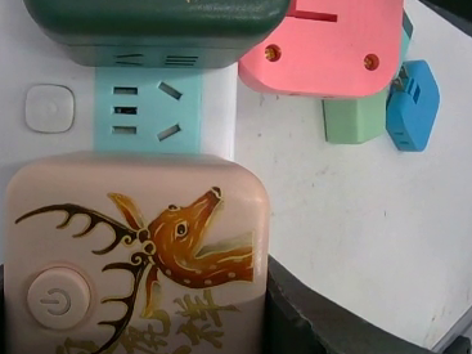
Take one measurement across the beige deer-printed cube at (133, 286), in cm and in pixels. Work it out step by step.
Real size ≈ 5.3 cm
Opposite edges: (4, 283), (264, 291)
Size in the image = sqrt((264 - 4)^2 + (291 - 283)^2) = 260 px
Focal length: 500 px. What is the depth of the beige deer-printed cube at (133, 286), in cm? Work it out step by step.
Distance from the camera = focal length * real size / size in the image = 500 * 5.3 / 260 = 10.2 cm
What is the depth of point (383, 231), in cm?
40.2
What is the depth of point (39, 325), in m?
0.089
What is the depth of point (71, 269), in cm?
10.0
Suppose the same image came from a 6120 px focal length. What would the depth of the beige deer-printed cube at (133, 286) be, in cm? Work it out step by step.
Distance from the camera = focal length * real size / size in the image = 6120 * 5.3 / 260 = 124.8 cm
